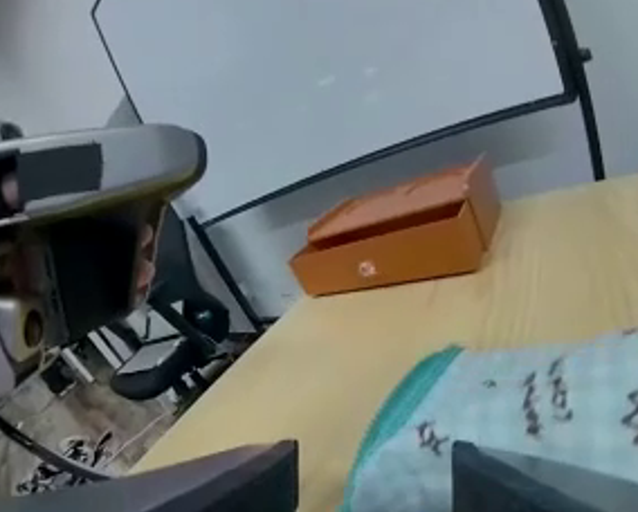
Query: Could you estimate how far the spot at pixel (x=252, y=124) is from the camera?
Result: ~85.6 centimeters
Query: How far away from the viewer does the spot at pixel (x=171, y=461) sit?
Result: ~27.3 centimeters
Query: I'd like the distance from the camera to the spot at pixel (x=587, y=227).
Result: ~27.7 centimeters
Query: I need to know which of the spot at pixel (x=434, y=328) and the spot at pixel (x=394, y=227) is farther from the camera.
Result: the spot at pixel (x=394, y=227)
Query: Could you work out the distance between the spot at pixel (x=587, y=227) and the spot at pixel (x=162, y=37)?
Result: ~110.2 centimeters
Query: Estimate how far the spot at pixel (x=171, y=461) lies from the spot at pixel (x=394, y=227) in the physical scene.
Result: ~34.0 centimeters
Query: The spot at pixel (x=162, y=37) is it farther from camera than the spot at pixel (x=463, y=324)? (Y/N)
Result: Y
